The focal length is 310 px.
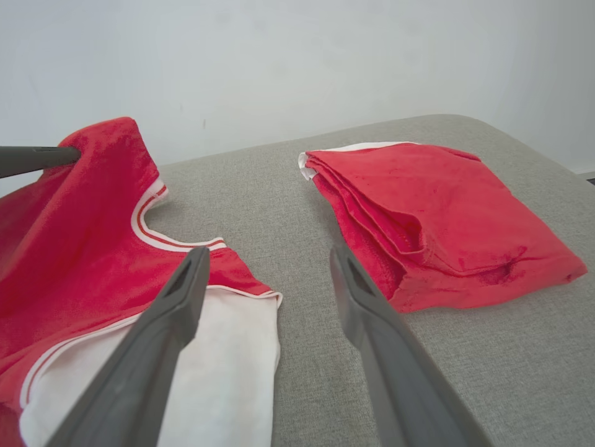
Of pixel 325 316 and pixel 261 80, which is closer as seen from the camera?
pixel 325 316

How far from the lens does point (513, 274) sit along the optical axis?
0.194 metres

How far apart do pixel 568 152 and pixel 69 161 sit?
3.157ft

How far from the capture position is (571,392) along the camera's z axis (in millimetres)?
161

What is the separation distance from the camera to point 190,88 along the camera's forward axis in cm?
50.7

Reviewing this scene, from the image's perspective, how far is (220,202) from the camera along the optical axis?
0.309 metres

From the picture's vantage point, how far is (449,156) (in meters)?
0.266

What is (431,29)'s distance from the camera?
514mm

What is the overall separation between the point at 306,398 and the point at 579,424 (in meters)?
0.138

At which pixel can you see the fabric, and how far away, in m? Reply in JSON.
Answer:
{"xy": [7, 261], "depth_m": 0.198}

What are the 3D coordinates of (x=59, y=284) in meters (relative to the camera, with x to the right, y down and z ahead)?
(-0.183, 0.047, 0.218)

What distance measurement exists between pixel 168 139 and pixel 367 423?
55.0 cm

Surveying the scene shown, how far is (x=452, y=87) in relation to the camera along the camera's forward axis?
1.912ft

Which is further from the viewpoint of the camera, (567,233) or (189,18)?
(189,18)

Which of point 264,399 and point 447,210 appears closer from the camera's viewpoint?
point 264,399

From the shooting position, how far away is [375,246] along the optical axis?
196mm

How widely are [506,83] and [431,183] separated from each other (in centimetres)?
52.7

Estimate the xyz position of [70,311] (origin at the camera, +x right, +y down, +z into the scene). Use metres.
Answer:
(-0.164, 0.064, 0.205)
